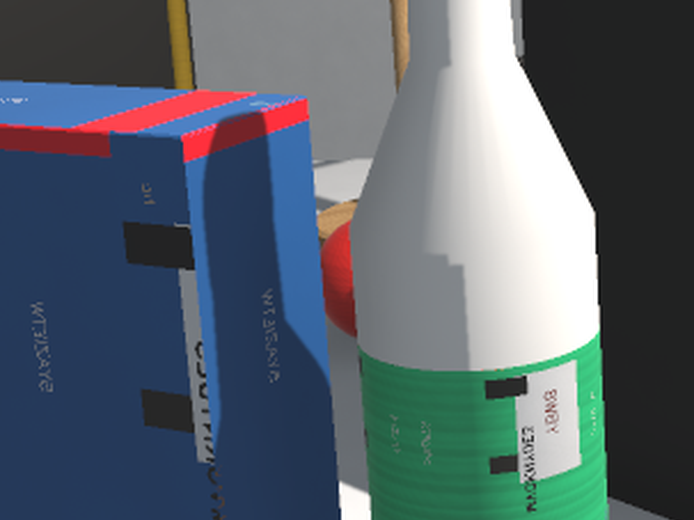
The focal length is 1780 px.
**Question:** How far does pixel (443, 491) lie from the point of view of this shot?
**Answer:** 53.7 cm.

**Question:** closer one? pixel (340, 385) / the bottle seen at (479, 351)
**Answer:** The bottle seen at (479, 351).

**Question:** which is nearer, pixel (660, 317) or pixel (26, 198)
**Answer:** Pixel (26, 198).

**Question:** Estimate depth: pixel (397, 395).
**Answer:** 53.7 cm.

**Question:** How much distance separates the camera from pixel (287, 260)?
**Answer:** 59.0 cm.

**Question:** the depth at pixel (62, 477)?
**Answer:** 60.6 cm.

